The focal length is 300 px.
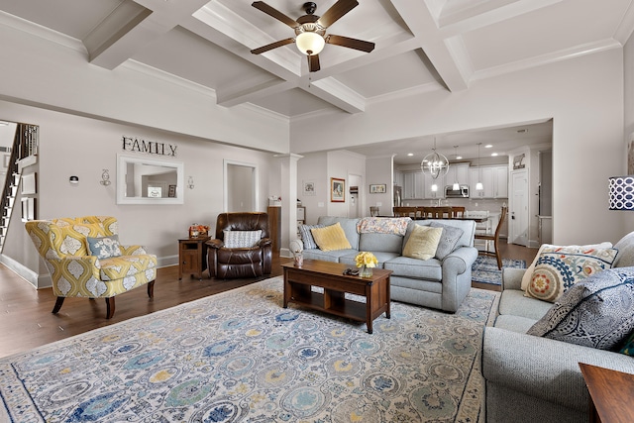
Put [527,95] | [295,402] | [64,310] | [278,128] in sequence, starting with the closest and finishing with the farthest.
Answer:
1. [295,402]
2. [64,310]
3. [527,95]
4. [278,128]

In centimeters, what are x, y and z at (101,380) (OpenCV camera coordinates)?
(-137, 108, 189)

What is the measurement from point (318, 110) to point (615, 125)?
4.08 m

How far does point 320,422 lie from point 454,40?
3605 mm

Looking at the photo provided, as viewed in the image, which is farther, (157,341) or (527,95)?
(527,95)

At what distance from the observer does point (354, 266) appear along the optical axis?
3230 millimetres

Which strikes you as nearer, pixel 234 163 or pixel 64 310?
pixel 64 310

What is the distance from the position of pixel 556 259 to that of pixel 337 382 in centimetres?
175

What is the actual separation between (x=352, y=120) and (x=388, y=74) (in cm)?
128

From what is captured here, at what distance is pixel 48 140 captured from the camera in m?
4.13

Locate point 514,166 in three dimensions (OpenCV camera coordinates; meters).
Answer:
(5.32, -1.20, 7.96)

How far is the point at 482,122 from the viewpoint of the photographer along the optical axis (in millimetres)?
4020

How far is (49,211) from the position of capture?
416 cm

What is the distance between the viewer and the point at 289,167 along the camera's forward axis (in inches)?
243

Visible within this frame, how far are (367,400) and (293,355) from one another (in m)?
0.68

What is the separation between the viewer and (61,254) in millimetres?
2965

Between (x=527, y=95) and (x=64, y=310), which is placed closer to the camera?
(x=64, y=310)

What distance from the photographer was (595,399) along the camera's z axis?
727 mm

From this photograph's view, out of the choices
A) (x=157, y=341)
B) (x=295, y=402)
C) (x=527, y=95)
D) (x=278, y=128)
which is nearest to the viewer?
(x=295, y=402)

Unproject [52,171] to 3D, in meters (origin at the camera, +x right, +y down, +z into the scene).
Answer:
(-3.74, -0.56, 4.17)

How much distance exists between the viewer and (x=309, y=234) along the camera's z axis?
13.9 feet

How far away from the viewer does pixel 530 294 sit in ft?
6.97

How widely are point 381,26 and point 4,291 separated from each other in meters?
5.58
